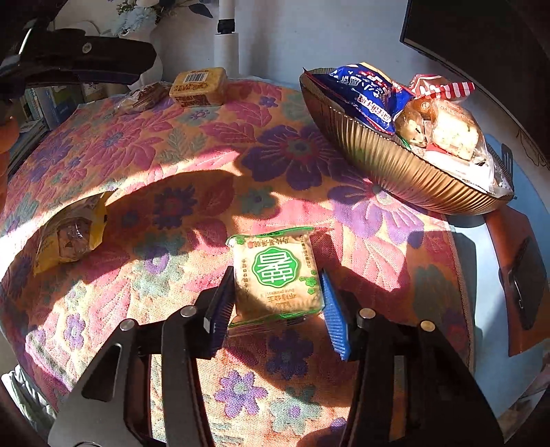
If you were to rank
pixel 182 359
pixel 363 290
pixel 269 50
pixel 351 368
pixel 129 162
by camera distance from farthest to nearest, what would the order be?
1. pixel 269 50
2. pixel 129 162
3. pixel 363 290
4. pixel 351 368
5. pixel 182 359

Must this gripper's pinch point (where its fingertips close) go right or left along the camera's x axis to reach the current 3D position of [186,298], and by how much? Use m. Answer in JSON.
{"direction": "left", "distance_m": 0.054}

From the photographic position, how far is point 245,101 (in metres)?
0.27

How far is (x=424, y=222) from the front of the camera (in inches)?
6.34

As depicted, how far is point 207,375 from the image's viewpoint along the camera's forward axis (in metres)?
0.09

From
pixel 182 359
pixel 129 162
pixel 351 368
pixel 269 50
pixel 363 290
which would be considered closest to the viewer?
pixel 182 359

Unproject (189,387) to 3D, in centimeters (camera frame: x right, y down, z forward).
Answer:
(-2.3, 4.4, 4.0)

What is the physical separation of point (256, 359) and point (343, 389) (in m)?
0.05

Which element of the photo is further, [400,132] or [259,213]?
[400,132]

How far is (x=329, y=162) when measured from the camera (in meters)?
0.20

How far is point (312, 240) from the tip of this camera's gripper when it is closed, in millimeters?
37

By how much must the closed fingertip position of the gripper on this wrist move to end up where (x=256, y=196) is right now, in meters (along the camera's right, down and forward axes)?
(-0.016, -0.056, 0.037)

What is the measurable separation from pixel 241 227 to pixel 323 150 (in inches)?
5.07

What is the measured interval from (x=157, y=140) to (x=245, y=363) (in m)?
0.24

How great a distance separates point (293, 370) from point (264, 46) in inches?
20.00

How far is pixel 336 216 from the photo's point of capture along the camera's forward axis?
6.27 inches

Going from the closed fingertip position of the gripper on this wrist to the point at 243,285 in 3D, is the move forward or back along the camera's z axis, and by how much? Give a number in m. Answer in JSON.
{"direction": "back", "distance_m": 0.027}

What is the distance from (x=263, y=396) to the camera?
8.2cm

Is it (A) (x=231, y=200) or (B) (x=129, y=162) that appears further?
(B) (x=129, y=162)

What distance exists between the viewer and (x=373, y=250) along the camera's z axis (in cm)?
14.2

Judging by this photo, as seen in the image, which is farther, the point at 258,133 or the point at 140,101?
the point at 140,101

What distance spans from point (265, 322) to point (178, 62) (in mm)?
560

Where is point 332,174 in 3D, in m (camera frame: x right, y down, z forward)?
(0.053, -0.043, 0.190)

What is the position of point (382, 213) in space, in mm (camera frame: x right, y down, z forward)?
(91, -6, 164)

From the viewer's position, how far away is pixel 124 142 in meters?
0.21

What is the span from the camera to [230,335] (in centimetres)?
10.1

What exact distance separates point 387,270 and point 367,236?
0.03 m
